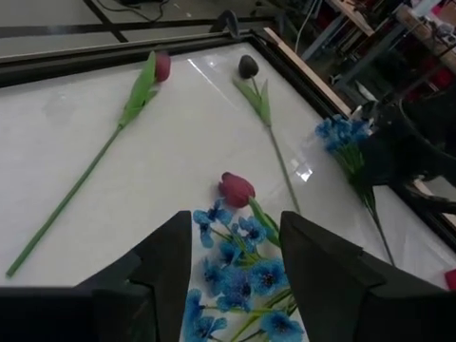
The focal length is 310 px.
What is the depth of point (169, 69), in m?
0.432
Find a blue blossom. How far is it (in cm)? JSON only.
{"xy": [211, 326], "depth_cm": 24.9}
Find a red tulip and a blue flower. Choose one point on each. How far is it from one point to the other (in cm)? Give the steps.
Red tulip: pixel (237, 189), depth ≈ 35.8 cm
Blue flower: pixel (268, 275), depth ≈ 26.2 cm
Offset in the image plane ≈ 7.1 cm
Depth offset = 35.8 - 26.2 = 9.6 cm
Distance = sqrt(offset in the image plane^2 + depth offset^2) = sqrt(7.1^2 + 9.6^2) = 11.9 cm
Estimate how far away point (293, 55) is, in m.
0.821
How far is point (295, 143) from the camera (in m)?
0.550
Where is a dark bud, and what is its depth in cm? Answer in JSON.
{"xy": [247, 67], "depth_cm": 56.5}
